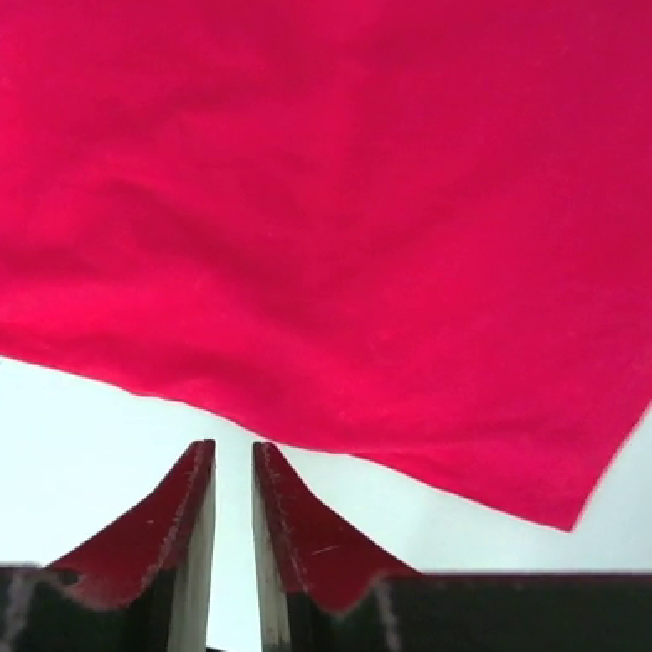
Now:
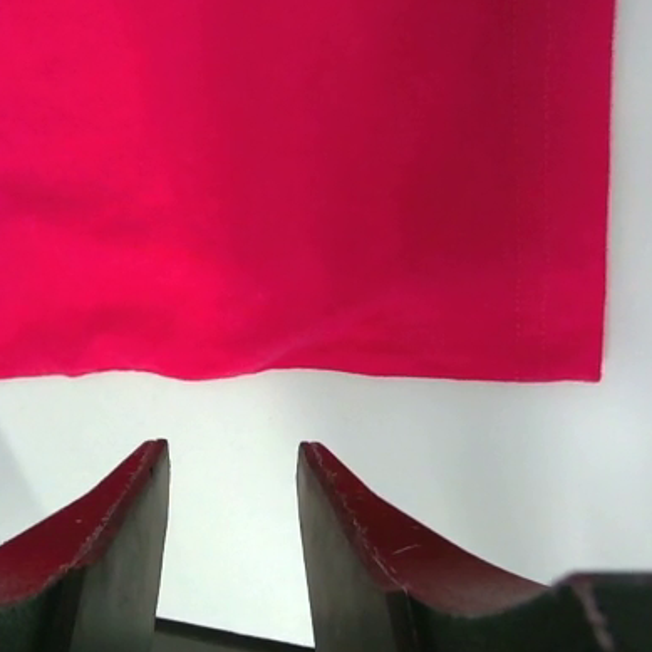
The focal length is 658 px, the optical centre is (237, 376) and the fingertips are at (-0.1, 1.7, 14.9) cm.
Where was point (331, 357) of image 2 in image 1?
[408, 464]
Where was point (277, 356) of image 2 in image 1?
[369, 450]
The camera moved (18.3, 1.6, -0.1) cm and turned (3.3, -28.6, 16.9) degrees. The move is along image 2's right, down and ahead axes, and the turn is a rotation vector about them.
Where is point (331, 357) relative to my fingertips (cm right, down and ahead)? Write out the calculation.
In image 1: (408, 464)
Lens distortion: small
Without the rotation = (408, 464) rotated by (-3.3, 28.6, -16.9) degrees = (888, 407)
Disparity in x = 888 - 331 = 557 px
Pixels from centre = 888 - 237 = 651 px
Depth = (focal length * move right - pixels from centre * move ahead) / disparity = (658 * 18.3 - 651 * (-0.1)) / 557 = (12041.4 - (-65.1)) / 557 = 12106.5 / 557 = 21.7 cm
Right of the camera = (x - centre x) * depth / focal length = (331 - 237) * 21.7 / 658 = 3.1 cm
Down from the camera = (y - centre y) * depth / focal length = (357 - 376) * 21.7 / 658 = -0.6 cm
From the fingertips = (right, down, depth) - fingertips = (3.1, -0.6, 21.7) - (-0.1, 1.7, 14.9) = (3.2, -2.3, 6.8) cm
Would closing now pinch that exact spot? no
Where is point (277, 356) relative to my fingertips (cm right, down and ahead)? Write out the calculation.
In image 1: (369, 450)
Lens distortion: small
Without the rotation = (369, 450) rotated by (-3.3, 28.6, -16.9) degrees = (816, 403)
Disparity in x = 816 - 277 = 539 px
Pixels from centre = 816 - 237 = 579 px
Depth = (focal length * move right - pixels from centre * move ahead) / disparity = (658 * 18.3 - 579 * (-0.1)) / 539 = (12041.4 - (-57.9)) / 539 = 12099.3 / 539 = 22.4 cm
Right of the camera = (x - centre x) * depth / focal length = (277 - 237) * 22.4 / 658 = 1.4 cm
Down from the camera = (y - centre y) * depth / focal length = (356 - 376) * 22.4 / 658 = -0.7 cm
From the fingertips = (right, down, depth) - fingertips = (1.4, -0.7, 22.4) - (-0.1, 1.7, 14.9) = (1.5, -2.4, 7.5) cm
Would closing now pinch that exact spot? no
